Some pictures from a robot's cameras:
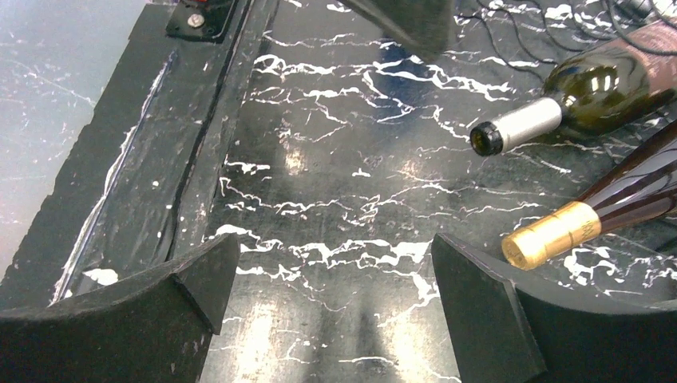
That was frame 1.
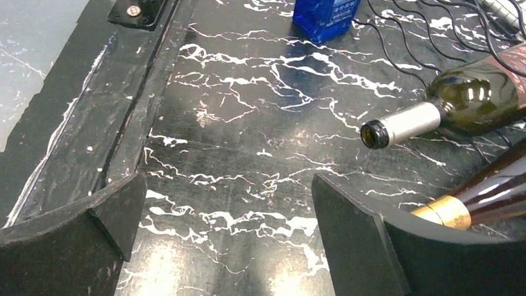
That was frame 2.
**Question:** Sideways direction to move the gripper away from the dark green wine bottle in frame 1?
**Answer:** left

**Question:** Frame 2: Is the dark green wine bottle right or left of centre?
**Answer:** right

